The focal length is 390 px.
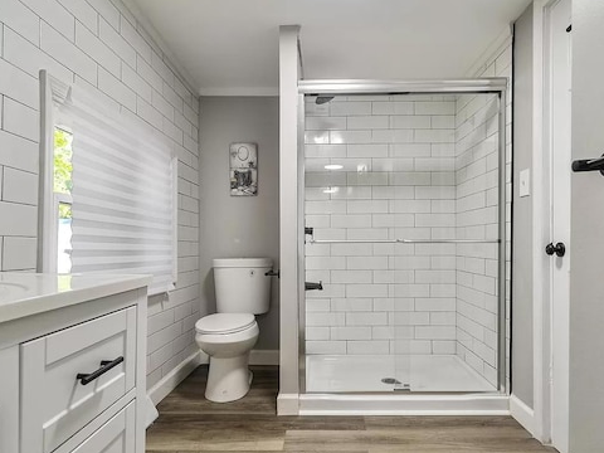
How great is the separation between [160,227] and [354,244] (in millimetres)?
1274

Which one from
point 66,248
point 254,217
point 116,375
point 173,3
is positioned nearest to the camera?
point 116,375

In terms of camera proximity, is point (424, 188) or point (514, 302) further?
point (424, 188)

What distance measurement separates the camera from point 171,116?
2765 mm

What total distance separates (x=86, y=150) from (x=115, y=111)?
32 centimetres

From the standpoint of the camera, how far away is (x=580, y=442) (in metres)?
0.95

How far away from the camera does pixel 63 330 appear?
706 millimetres

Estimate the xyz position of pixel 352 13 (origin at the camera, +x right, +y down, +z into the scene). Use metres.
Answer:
(0.28, -1.16, 2.11)

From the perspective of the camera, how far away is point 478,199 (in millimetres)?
2403

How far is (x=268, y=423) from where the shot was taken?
210cm

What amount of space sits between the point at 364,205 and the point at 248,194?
1101mm

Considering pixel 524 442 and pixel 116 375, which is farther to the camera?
pixel 524 442

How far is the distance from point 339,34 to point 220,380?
227cm

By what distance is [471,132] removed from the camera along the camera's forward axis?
2.43 meters

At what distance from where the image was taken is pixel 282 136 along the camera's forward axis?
89.0 inches

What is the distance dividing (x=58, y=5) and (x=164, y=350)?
191 cm

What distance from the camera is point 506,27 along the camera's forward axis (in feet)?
7.22

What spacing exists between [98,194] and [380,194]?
163 cm

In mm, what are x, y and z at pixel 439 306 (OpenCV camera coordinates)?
(920, 532, 2509)

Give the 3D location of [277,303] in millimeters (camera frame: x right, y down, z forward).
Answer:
(-195, 641, 3197)

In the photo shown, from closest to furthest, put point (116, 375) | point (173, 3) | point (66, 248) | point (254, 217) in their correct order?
point (116, 375)
point (66, 248)
point (173, 3)
point (254, 217)

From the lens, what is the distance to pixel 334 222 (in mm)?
2491

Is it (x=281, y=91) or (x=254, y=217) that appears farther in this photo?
(x=254, y=217)
